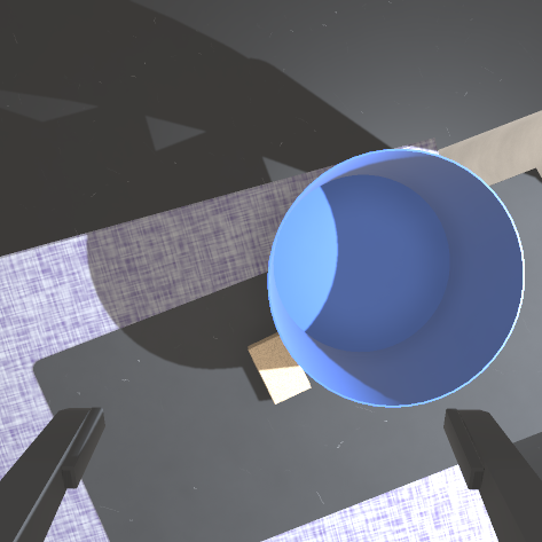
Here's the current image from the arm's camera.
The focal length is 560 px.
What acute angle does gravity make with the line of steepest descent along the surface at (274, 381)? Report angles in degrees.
Around 90°
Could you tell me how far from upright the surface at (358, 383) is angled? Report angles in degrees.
Around 2°
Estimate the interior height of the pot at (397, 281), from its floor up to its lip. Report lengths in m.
Around 0.13 m
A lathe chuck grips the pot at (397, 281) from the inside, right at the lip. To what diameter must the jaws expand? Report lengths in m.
Around 0.18 m
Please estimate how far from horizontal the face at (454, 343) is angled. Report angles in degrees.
Around 87°
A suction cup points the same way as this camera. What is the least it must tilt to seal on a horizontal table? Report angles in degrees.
Around 6°
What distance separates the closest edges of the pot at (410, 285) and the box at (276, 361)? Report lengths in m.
Around 0.01 m
